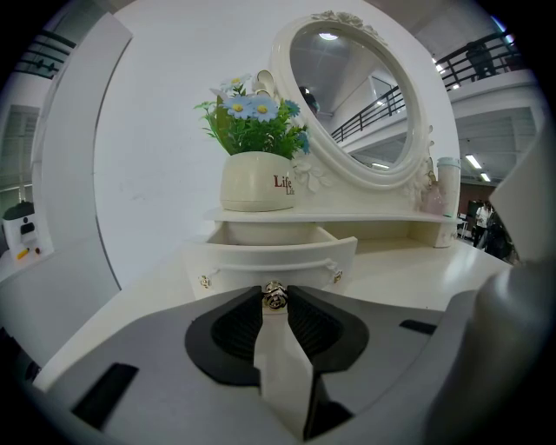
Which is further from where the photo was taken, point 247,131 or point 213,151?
point 213,151

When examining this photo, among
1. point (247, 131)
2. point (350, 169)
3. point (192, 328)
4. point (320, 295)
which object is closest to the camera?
point (192, 328)

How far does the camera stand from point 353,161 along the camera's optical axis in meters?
0.26

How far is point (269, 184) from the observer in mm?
155

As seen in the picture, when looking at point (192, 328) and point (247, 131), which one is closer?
point (192, 328)

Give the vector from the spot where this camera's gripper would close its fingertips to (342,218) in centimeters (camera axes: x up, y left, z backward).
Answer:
(5.8, -8.3, -5.8)

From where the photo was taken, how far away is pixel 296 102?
21.9cm

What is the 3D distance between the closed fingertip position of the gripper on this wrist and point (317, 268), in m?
0.03

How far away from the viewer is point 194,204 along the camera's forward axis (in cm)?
29.4

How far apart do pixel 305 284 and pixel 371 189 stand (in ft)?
1.02

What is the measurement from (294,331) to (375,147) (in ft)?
1.42

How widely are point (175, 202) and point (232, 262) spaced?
303mm

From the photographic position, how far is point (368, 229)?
0.29 meters

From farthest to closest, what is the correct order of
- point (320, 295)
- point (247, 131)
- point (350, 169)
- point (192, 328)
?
point (350, 169)
point (247, 131)
point (320, 295)
point (192, 328)

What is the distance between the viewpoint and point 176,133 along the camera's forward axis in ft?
0.80

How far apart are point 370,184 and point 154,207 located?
0.57 metres

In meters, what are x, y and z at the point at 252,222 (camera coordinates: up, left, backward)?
(-0.001, 0.030, -0.162)

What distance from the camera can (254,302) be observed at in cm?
9.2

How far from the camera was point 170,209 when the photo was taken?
0.29m

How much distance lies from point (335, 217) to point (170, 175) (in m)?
0.38

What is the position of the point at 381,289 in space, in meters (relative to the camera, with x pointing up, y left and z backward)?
(-0.094, -0.146, -0.140)

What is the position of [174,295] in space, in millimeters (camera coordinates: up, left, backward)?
(-102, 140, -139)

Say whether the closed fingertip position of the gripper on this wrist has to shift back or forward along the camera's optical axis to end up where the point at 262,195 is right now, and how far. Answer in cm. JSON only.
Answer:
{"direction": "forward", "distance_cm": 4.3}

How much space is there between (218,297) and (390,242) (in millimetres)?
396

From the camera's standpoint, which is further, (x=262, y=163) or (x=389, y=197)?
(x=389, y=197)

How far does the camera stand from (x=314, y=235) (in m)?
0.17

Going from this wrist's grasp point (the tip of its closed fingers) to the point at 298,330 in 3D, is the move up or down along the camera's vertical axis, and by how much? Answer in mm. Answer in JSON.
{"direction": "down", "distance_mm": 35}
